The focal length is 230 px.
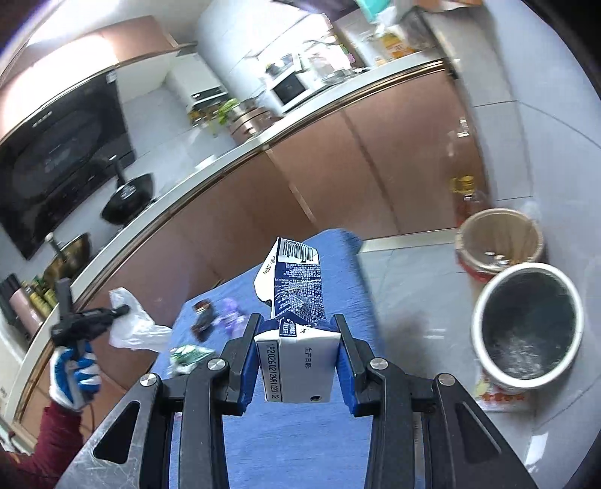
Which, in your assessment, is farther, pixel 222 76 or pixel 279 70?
pixel 222 76

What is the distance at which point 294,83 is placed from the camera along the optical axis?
1153 mm

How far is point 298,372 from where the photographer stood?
101 mm

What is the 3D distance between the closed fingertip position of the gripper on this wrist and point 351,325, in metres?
0.188

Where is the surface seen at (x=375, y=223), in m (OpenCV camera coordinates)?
(0.367, -0.179, 1.036)

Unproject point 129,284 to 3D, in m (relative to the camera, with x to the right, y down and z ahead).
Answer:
(-0.536, 0.074, 0.598)

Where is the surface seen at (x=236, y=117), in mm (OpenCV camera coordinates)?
(-392, -939, 1260)

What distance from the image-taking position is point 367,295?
0.348 m

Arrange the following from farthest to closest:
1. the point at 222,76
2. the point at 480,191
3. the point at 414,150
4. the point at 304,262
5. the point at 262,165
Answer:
the point at 222,76 → the point at 262,165 → the point at 414,150 → the point at 480,191 → the point at 304,262

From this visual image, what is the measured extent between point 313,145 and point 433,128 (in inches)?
19.92

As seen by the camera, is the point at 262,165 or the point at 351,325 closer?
the point at 351,325

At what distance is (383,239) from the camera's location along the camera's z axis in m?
1.075

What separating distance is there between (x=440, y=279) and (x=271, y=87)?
1532mm

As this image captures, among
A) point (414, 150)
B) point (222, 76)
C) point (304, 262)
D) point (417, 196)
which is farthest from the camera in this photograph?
point (222, 76)

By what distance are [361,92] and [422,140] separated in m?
0.277

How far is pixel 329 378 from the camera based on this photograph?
0.339 feet

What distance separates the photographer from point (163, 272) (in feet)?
2.259

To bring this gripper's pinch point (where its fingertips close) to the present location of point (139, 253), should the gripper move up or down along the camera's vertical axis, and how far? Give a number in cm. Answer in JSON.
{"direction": "up", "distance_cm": 6.3}

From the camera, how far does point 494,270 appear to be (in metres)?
0.383

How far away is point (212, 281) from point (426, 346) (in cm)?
78.2

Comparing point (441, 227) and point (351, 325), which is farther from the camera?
point (441, 227)

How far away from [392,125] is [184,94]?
1.341 metres

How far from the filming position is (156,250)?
2.213 feet

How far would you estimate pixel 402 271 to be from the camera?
37.20 inches

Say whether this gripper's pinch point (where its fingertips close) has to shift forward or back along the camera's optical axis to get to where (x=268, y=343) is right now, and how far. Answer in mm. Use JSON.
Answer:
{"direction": "back", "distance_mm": 34}

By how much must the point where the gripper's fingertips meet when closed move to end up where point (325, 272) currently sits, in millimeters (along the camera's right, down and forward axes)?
(52, -16, 297)

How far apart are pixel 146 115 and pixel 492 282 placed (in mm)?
1822
